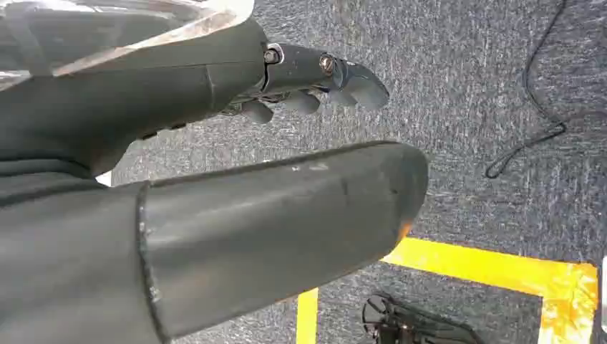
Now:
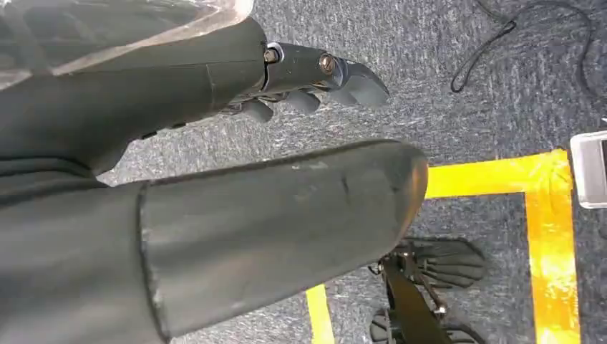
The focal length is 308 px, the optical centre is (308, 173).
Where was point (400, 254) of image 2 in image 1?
[399, 324]
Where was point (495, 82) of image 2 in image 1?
[533, 177]
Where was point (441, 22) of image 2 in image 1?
[489, 105]
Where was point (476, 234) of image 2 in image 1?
[482, 325]
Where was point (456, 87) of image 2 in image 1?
[491, 173]
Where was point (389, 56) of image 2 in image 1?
[430, 124]
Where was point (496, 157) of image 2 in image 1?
[519, 253]
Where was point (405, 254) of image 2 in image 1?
[404, 327]
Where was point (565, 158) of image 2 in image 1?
[594, 275]
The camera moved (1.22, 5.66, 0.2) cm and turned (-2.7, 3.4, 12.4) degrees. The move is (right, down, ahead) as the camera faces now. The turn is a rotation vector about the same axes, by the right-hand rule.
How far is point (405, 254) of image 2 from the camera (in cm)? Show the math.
Same point in image 1: (404, 327)
Lens distortion: small
Corrected for the turn = (404, 327) rotated by (2.7, -3.4, -12.4) degrees = (411, 286)
Shift in y = 286 - 254 = 32 px
Pixels from centre = 286 - 173 = 113 px
Depth = (focal length * move down - pixels from centre * move ahead) / shift = (308 * 5.66 - 113 * 0.2) / 32 = (1743.28 - 22.6) / 32 = 1720.68 / 32 = 53.8 cm
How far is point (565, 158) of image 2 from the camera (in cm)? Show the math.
Same point in image 1: (594, 275)
Lens distortion: small
Corrected for the turn = (594, 275) rotated by (2.7, -3.4, -12.4) degrees = (572, 197)
Shift in y = 197 - 158 = 39 px
Pixels from centre = 197 - 173 = 24 px
Depth = (focal length * move down - pixels from centre * move ahead) / shift = (308 * 5.66 - 24 * 0.2) / 39 = (1743.28 - 4.8) / 39 = 1738.48 / 39 = 44.6 cm
